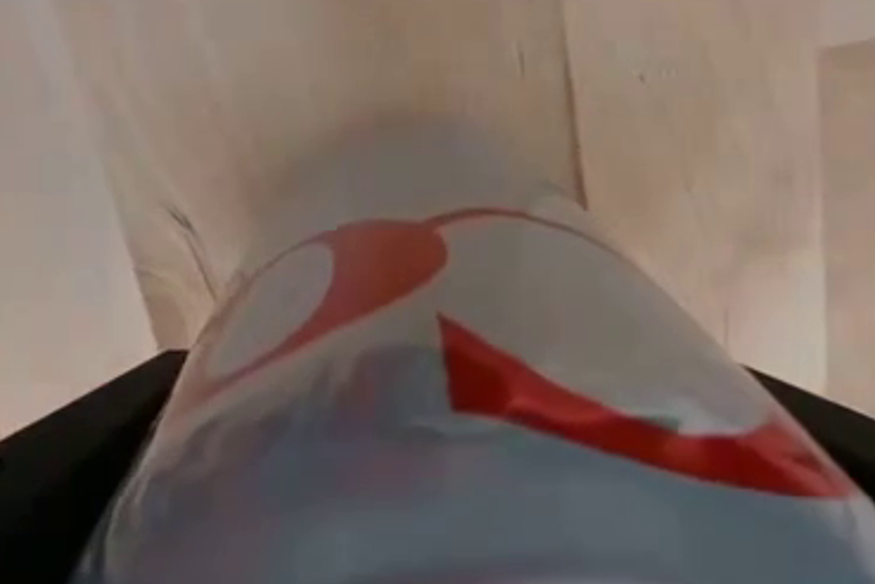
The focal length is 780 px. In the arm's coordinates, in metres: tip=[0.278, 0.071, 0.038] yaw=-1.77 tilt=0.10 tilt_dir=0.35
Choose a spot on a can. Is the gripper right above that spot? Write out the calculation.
Can: at (473, 473)
Where the gripper would land: (437, 269)
Error right in the image ≈ 0.000 m
Error up in the image ≈ 0.017 m, ignoring height (the point only appears below the landing spot because of the viewpoint)
Image right, in the arm's axes = (cos(yaw), sin(yaw)) = (cos(-1.77), sin(-1.77)) = (-0.198, -0.980)
Image up, in the arm's axes = (-sin(yaw), cos(yaw)) = (0.980, -0.198)
Move = error right × image right + error up × image up = 0.000 × (-0.198, -0.980) + 0.017 × (0.980, -0.198) = (0.017, -0.003) m
Target = tip + move = (0.278, 0.071) + (0.017, -0.003) = (0.295, 0.068) m
Distance to move = √(0.017² + (-0.003)²) = 0.017 m
Lined up (within 0.02 m)? 0.017 < 0.02, so yes
